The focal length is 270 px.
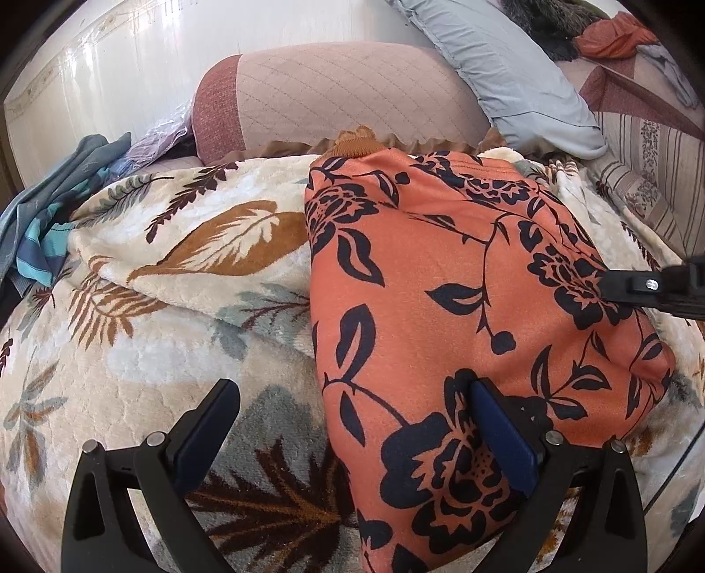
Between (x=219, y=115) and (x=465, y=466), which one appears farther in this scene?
(x=219, y=115)

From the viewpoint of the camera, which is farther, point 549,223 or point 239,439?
point 549,223

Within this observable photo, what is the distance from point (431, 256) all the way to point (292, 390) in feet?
0.33

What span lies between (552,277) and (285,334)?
0.497 ft

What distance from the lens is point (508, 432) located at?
7.0 centimetres

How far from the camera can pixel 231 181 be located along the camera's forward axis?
11.40 inches

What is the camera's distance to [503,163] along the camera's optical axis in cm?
22.2

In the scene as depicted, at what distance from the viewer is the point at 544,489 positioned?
4.2cm

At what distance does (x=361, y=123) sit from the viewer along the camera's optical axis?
0.40 m

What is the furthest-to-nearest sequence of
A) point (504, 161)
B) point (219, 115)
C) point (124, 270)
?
point (219, 115), point (504, 161), point (124, 270)

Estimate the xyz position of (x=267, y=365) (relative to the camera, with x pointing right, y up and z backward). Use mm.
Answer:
(-49, -36, -149)

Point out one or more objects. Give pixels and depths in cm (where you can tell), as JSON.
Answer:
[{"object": "white glossy wall", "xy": [110, 66]}, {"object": "pink quilted bolster", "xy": [335, 101], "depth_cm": 36.3}, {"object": "cream blanket", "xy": [145, 352], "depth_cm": 14.8}, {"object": "pale blue pillow", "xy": [506, 74]}, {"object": "striped bedsheet", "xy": [647, 176]}]

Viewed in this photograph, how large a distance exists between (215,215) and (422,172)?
0.21 metres

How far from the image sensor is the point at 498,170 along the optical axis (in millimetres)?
216

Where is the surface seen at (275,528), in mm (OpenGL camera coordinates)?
(-36, -107, -91)

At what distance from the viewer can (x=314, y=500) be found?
0.10 m

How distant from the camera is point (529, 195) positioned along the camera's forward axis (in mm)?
170
